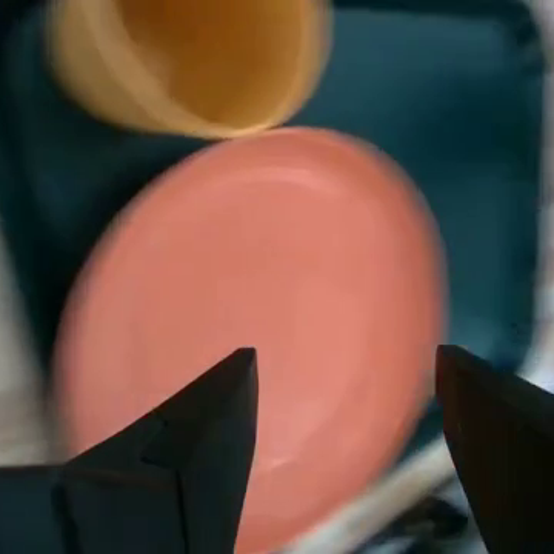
What is the remaining forward travel for the fingers to reach the orange-yellow cup? I need it in centimetres. Answer: About 13.4 cm along the axis.
Side offset from my fingertips to the orange-yellow cup? I need it in centimetres. Answer: Around 5.4 cm left.
